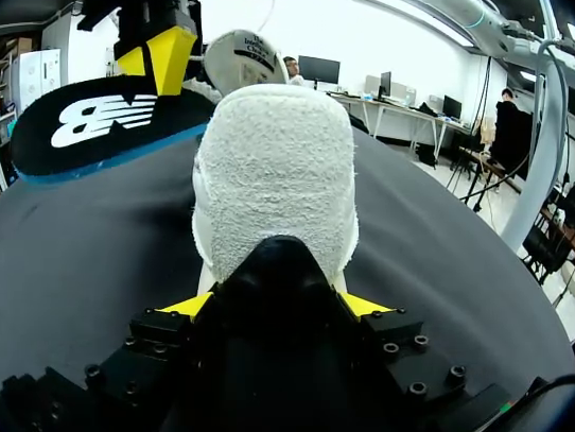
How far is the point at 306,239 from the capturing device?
89 millimetres

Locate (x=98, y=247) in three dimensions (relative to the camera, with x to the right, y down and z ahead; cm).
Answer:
(-16.4, 2.9, 14.2)

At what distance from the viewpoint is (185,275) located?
0.455 feet

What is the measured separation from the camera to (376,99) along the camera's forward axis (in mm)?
2717

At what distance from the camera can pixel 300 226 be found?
0.087 m

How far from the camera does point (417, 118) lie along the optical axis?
10.446ft

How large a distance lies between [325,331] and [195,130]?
0.131m

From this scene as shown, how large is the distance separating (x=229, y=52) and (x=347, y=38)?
3.536m

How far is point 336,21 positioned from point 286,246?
3655 millimetres

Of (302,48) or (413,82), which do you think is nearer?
(302,48)

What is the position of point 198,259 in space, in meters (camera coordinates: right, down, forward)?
(-0.064, 0.032, 0.152)

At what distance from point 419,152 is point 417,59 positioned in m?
1.683

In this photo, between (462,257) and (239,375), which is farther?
(462,257)

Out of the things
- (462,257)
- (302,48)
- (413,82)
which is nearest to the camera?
(462,257)

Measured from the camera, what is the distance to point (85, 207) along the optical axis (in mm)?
185

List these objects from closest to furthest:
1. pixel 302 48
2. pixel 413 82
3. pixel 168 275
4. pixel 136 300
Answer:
pixel 136 300 < pixel 168 275 < pixel 302 48 < pixel 413 82

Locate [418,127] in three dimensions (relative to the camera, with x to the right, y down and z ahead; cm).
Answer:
(236.4, -154.8, 329.3)

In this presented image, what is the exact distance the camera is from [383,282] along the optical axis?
14.7cm

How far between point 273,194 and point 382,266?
0.397 ft

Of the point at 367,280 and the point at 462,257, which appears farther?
the point at 462,257

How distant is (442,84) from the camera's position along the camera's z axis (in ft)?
9.564

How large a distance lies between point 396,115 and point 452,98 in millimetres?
1467

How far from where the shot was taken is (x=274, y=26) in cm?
224.8
